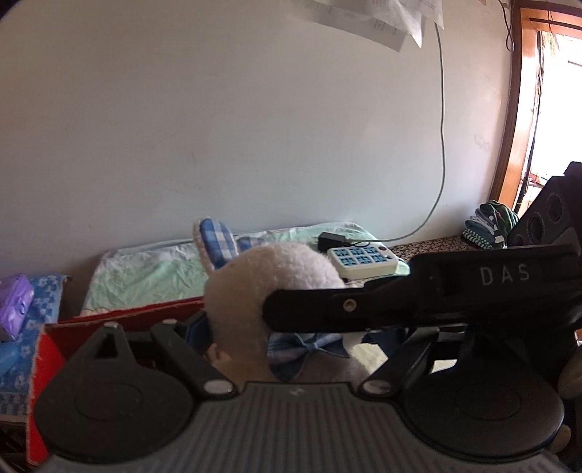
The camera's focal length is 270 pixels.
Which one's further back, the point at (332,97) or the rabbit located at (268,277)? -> Measured from the camera, the farther of the point at (332,97) and the rabbit located at (268,277) is the point at (332,97).
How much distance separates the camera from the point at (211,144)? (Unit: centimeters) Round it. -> The distance from the camera to the point at (211,144) is 60 cm.
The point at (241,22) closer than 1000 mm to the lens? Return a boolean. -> True
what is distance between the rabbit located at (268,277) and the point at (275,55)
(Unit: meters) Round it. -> Going straight from the rabbit located at (268,277) to the point at (275,55) covers 0.64 m.
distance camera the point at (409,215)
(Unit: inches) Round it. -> Along the camera's viewing axis, the point at (409,215) is 39 in out.
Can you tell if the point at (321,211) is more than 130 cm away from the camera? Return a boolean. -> False
